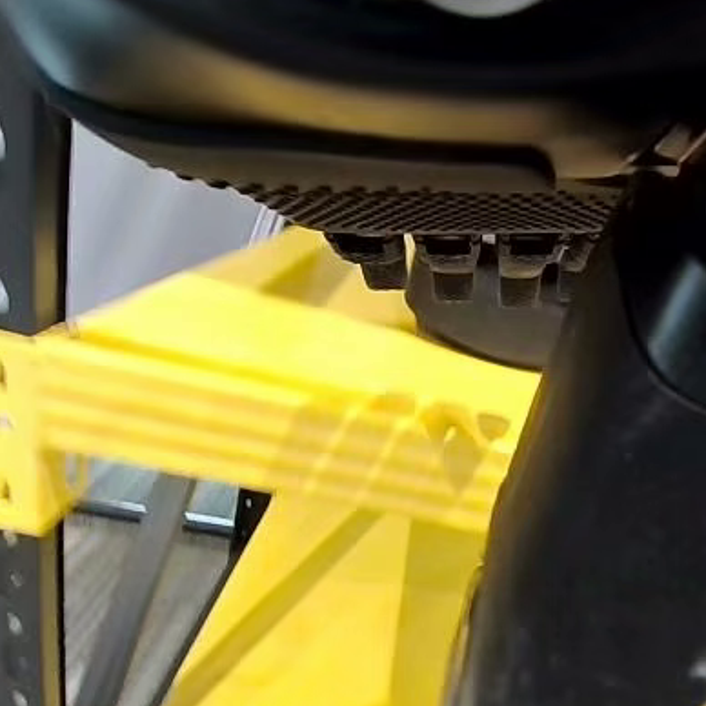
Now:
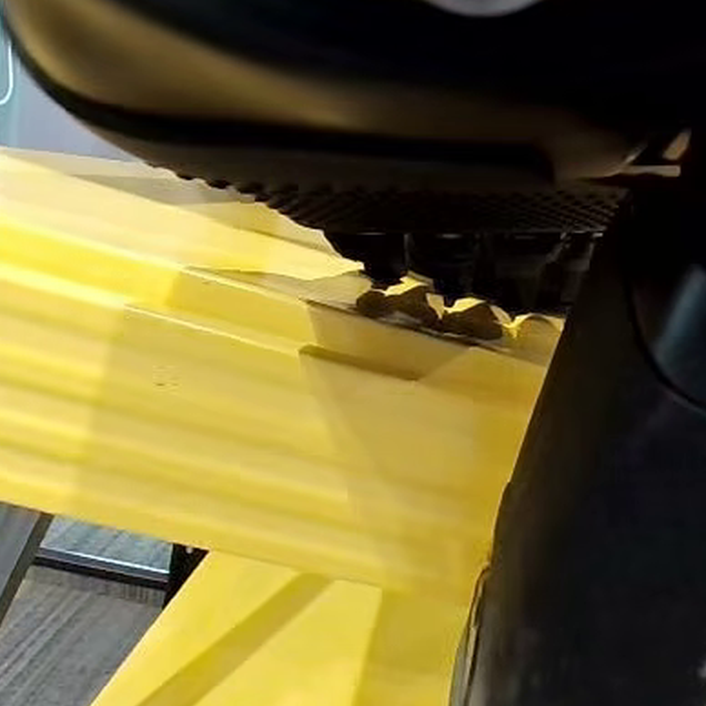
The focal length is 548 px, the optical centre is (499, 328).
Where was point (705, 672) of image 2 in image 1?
on the gripper
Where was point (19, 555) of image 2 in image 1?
[169, 506]
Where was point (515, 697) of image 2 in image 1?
on the gripper
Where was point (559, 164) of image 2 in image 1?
on the gripper
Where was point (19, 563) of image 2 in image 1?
[169, 511]
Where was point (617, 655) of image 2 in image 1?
on the gripper
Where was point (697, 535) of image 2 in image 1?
on the gripper
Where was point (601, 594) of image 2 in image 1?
on the gripper
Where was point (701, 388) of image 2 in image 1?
on the gripper
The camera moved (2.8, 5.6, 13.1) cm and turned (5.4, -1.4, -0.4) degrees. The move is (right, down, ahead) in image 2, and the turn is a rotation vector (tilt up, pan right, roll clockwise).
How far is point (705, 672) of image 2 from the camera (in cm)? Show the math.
Match in image 1: it moves with the camera, so can't triangulate
Depth ≈ 8.0 cm
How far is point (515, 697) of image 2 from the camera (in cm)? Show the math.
Match in image 1: it moves with the camera, so can't triangulate
Depth ≈ 9.2 cm
